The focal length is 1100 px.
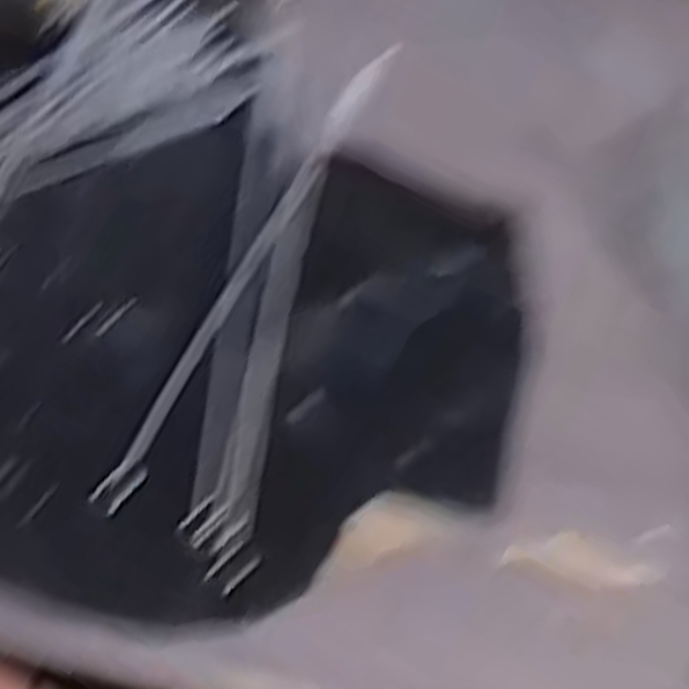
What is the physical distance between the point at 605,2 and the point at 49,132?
0.27 m

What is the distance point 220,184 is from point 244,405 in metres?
0.11

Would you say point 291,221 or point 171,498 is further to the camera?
point 291,221

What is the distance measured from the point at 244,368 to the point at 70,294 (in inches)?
3.15

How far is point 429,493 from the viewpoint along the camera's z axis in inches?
16.84

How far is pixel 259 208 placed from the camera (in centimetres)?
47.7

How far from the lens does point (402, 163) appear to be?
48.5cm

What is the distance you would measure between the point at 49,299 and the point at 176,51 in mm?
134

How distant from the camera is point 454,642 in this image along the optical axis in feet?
1.35

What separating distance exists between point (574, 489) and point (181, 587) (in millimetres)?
150

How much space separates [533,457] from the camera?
17.17 inches

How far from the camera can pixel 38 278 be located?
454 mm

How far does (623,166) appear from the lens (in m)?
0.49

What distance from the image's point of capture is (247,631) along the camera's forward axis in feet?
1.31

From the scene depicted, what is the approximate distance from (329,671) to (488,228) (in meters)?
0.19

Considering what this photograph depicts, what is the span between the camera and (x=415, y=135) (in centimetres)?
49.0

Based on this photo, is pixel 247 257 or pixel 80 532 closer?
pixel 80 532

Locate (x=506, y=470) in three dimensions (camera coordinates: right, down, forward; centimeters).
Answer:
(6.0, 4.6, 43.4)

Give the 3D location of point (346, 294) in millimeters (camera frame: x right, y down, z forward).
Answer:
(1, -21, 460)

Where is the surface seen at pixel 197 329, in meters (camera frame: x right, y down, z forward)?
(-0.060, -0.006, 0.451)

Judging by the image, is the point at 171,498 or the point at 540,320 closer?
the point at 171,498
